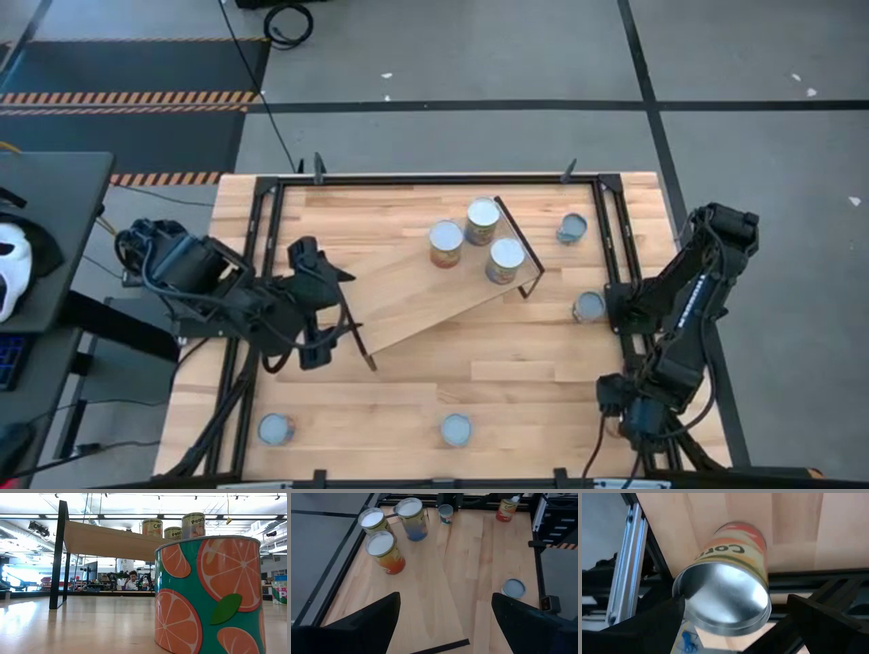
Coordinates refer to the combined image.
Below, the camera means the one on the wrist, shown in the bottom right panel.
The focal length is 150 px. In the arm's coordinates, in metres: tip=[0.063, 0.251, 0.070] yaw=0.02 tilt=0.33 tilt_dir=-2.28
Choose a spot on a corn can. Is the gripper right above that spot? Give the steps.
Corn can: pixel (726, 591)
Going straight down, the gripper lands at: (739, 597)
Offset right in the picture: about -0.010 m
Offset up in the picture: about 0.003 m
Picture right, in the arm's axes = (cos(yaw), sin(yaw)) = (cos(0.02), sin(0.02)) = (1.000, 0.020)
Picture up, in the arm's axes = (-sin(yaw), cos(yaw)) = (-0.020, 1.000)
Move = offset right * picture right + offset up * picture up = -0.010 * (1.000, 0.020) + 0.003 * (-0.020, 1.000) = (-0.010, 0.003) m
New position = tip + move = (0.063, 0.251) + (-0.010, 0.003) = (0.053, 0.254) m
Length of the move = sqrt((-0.010)^2 + 0.003^2) = 0.010 m
Lined up (within 0.02 m)? 0.010 < 0.02, so yes
